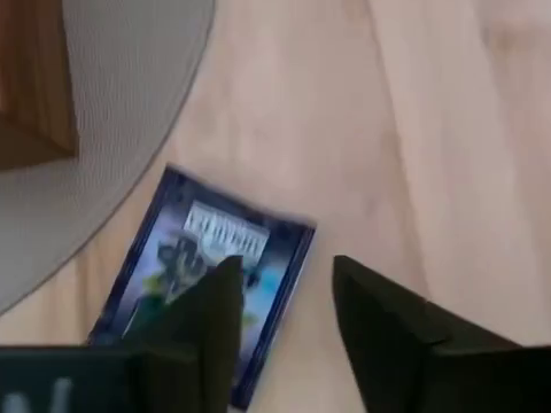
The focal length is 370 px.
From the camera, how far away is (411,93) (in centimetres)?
16.2

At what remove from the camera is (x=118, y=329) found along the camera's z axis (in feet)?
0.450

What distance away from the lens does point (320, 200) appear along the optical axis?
153mm

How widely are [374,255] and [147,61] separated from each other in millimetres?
126

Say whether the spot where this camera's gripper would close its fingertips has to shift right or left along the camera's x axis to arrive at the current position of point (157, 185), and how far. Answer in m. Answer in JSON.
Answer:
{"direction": "left", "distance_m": 0.052}

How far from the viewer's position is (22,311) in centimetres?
13.9

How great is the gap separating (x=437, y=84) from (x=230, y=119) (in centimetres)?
9.1

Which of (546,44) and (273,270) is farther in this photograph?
(546,44)

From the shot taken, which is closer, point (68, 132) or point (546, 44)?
point (68, 132)

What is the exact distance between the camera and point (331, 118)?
158 millimetres

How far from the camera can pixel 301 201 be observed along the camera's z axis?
0.152 m

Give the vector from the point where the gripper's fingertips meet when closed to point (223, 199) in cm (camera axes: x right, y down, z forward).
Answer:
(-2.5, -2.3, 3.6)

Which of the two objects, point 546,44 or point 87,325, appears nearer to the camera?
point 87,325

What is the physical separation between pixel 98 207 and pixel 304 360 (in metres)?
0.102

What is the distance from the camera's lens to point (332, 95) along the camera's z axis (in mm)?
160

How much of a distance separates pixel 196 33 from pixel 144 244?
0.307 feet

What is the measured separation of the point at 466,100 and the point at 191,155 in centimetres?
12.0

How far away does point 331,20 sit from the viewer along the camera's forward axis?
165 millimetres

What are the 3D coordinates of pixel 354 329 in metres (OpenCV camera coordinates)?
(0.018, 0.029, 0.088)

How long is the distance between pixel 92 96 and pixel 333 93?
0.336ft

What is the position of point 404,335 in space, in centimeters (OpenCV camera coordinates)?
(2.2, 2.2, 6.5)

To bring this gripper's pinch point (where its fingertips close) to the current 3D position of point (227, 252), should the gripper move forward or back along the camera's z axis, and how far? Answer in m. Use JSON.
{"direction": "forward", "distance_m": 0.032}

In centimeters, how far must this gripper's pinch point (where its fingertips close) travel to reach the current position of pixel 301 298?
4.0

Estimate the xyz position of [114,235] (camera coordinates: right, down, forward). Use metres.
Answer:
(-0.065, 0.012, 0.146)

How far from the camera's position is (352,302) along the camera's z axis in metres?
0.088
